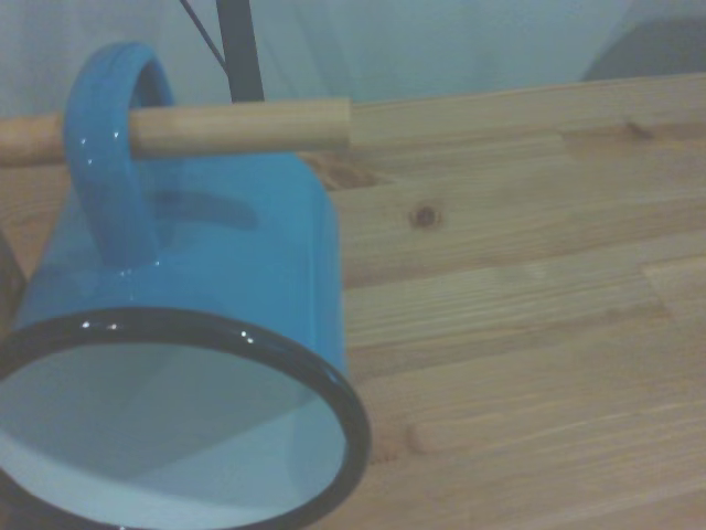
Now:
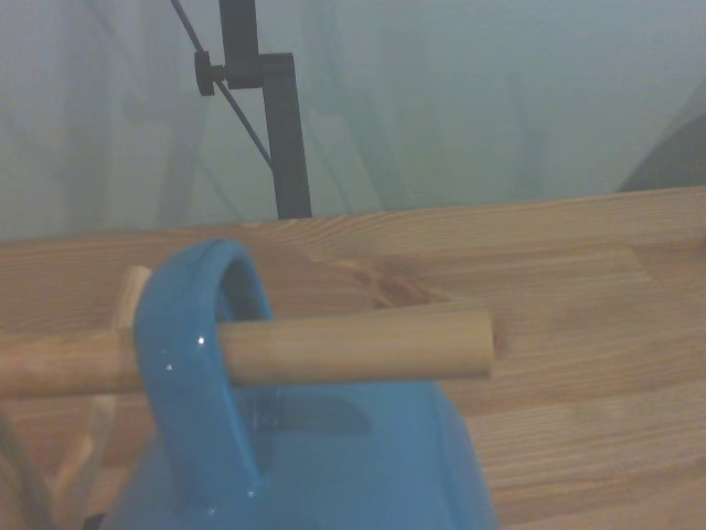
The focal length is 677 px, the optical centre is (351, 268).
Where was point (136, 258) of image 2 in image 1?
hidden
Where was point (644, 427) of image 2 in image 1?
[562, 285]
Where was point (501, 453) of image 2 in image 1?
[436, 309]
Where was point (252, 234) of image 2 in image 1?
hidden
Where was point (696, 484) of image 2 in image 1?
[604, 329]
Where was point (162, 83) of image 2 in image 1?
out of view
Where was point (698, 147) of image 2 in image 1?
[639, 52]
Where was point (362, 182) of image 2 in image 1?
[316, 91]
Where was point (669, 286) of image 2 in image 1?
[591, 167]
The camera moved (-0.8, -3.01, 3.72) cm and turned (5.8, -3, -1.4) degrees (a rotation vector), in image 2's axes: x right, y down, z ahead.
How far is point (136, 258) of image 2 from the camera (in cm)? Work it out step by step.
Match in image 1: hidden, so can't triangulate
Estimated depth ≈ 41.8 cm
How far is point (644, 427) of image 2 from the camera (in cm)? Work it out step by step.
Match in image 1: (562, 285)
Lens distortion: small
With the camera's turn undone = (562, 285) rotated by (-5.8, 3, 1.4) degrees = (602, 361)
Disparity in y = 361 - 427 = -66 px
Pixels from centre = 361 - 268 = 93 px
Depth = (focal length × move down - pixels from centre × move ahead) / disparity = (677 × (-3.01) - 93 × 3.72) / (-66) = (-2037.77 - 345.96) / (-66) = -2383.73 / (-66) = 36.1 cm
